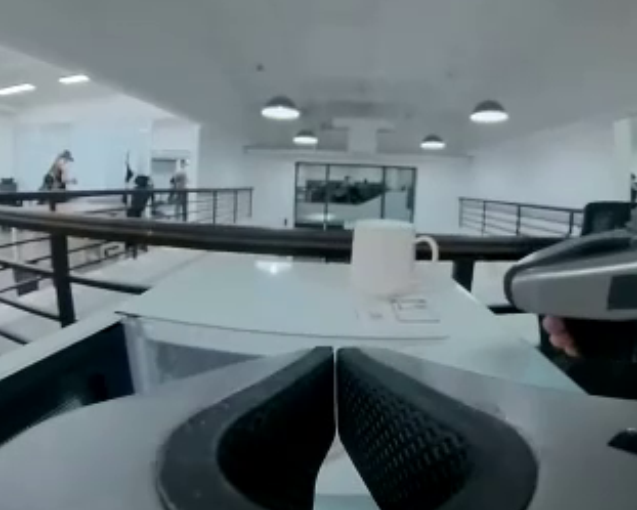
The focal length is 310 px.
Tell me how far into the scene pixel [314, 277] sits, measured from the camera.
18.9 inches
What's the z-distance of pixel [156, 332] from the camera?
12.2 inches
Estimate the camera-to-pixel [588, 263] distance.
5.6 inches
